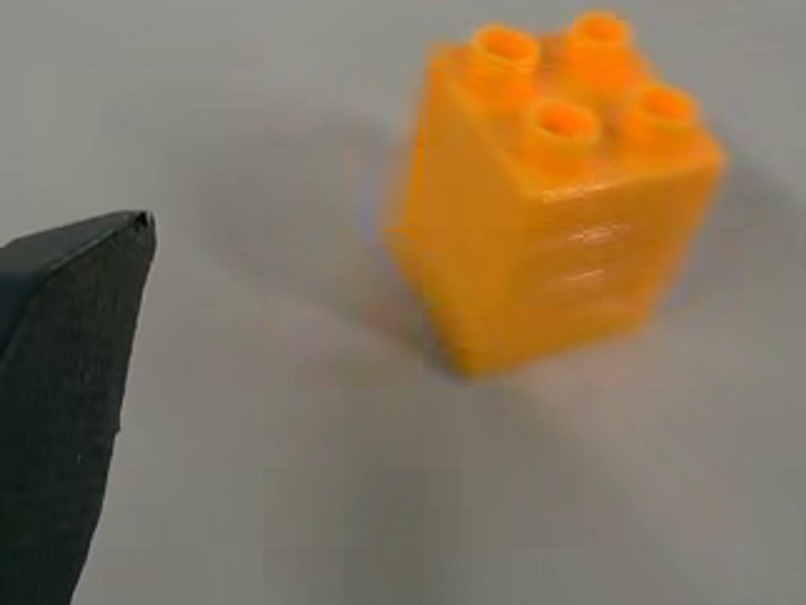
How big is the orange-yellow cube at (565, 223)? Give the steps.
True size ≈ 5.3 cm
Edges: (479, 28), (615, 334)
Apparent size = sqrt((615 - 479)^2 + (334 - 28)^2) = 335 px
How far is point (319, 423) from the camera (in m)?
0.137
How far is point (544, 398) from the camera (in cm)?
14.7
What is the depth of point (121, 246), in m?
0.094
